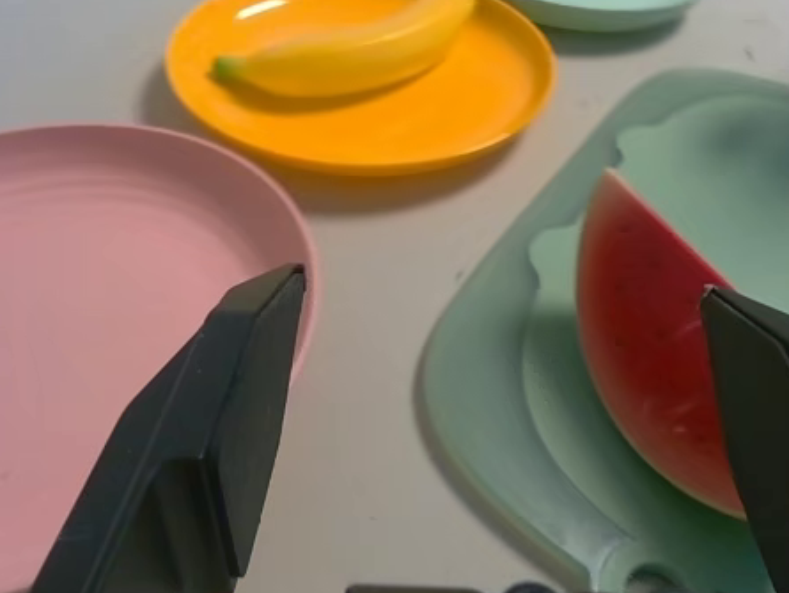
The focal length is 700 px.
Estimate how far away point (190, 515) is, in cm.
8.2
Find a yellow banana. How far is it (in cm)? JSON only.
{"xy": [357, 57], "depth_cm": 33.9}
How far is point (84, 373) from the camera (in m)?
0.23
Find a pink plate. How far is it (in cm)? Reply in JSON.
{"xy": [52, 260], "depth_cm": 25.8}
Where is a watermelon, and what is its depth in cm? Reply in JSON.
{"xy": [644, 279], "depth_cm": 20.1}
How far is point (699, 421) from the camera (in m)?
0.18
